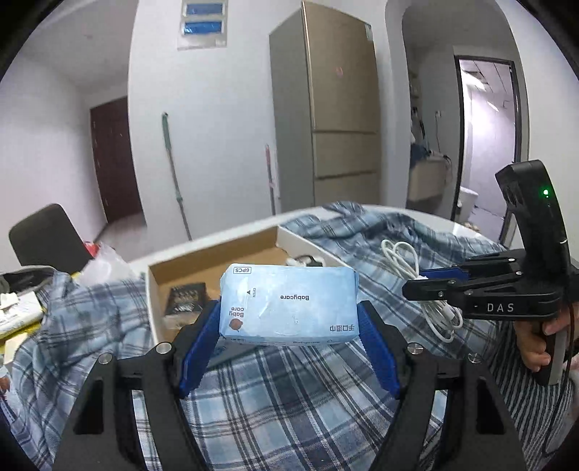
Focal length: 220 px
3D dist the spot at pixel (364, 172) to the spot at pixel (194, 90) (m): 1.2
the spot at pixel (366, 120) depth (m): 1.1
estimated depth of the spot at pixel (343, 211) (m): 0.6
Euclidean the spot at pixel (343, 211)–the spot at pixel (247, 200) (m): 1.0
the spot at pixel (194, 90) vs the spot at pixel (247, 200) nearer: spot at pixel (194, 90)
the spot at pixel (225, 204) camera distance (m): 1.4
the spot at pixel (364, 172) distance from lens (m): 1.3
